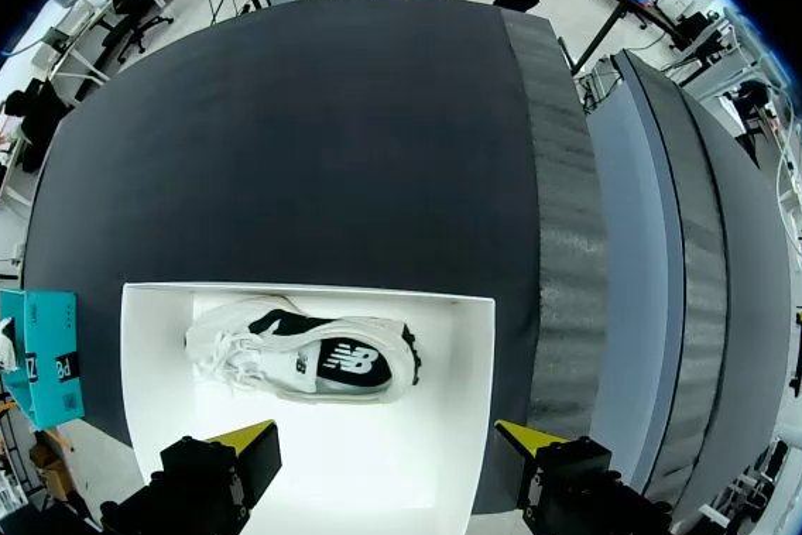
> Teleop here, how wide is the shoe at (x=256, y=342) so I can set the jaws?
89 mm
